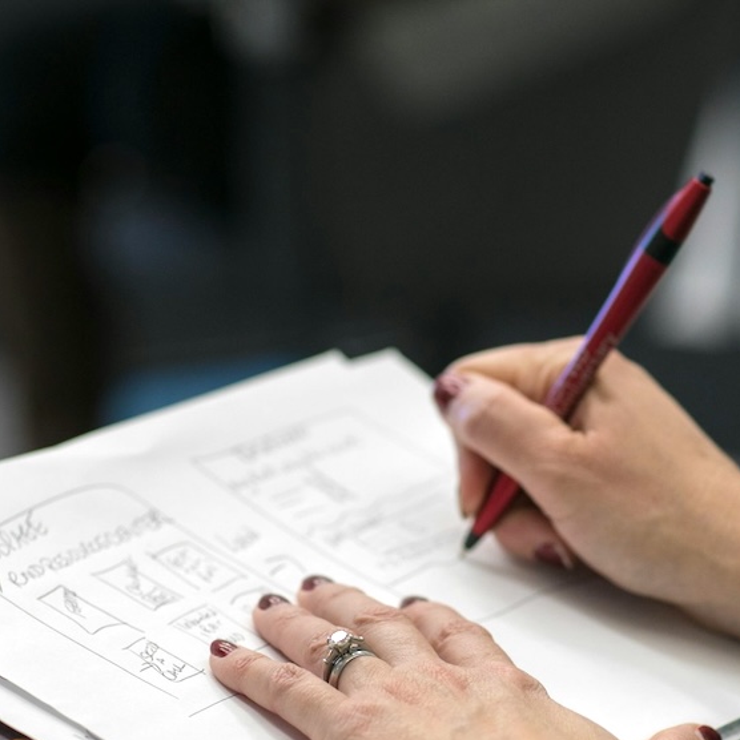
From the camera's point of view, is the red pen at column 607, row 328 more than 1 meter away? no
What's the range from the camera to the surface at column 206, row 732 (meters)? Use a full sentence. The distance between the lens and the surface at column 206, row 732 is 0.590 meters.
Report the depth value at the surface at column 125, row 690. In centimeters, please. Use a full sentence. Along the camera's viewing axis, the surface at column 125, row 690 is 59.7 centimeters out.
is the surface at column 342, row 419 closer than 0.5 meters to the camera no
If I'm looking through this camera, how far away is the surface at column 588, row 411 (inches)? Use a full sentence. The estimated depth of the surface at column 588, row 411 from the camera is 27.4 inches.
